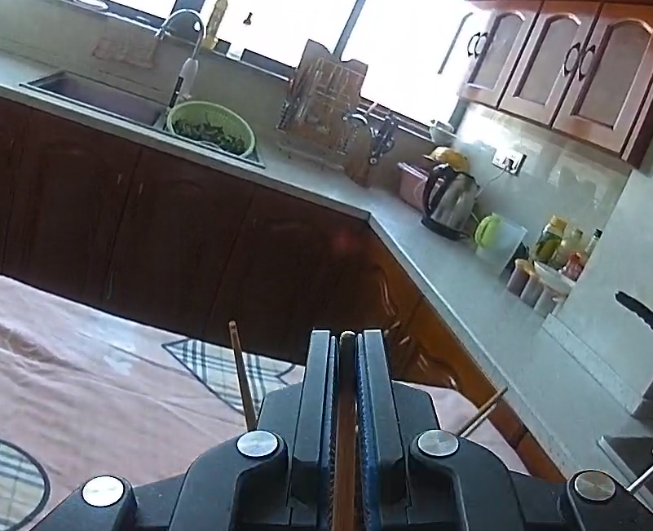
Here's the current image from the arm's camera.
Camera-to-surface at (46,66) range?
As far as I can tell, the surface at (46,66) is 1.62 m from the camera.

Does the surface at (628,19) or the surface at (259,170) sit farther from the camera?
From the camera's viewpoint, the farther of the surface at (628,19) and the surface at (259,170) is the surface at (259,170).

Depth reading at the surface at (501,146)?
The depth of the surface at (501,146) is 1.98 m.

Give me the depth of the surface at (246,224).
The z-distance from the camera to the surface at (246,224) is 1.53 m.

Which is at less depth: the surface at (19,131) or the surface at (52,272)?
Of the surface at (52,272) and the surface at (19,131), the one nearer the lens is the surface at (19,131).

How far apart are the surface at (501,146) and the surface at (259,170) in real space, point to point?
The vector from the surface at (501,146) to the surface at (259,170) has a length of 1.06 m.

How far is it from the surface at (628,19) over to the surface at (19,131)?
The distance separating the surface at (628,19) and the surface at (19,131) is roughly 1.78 m.

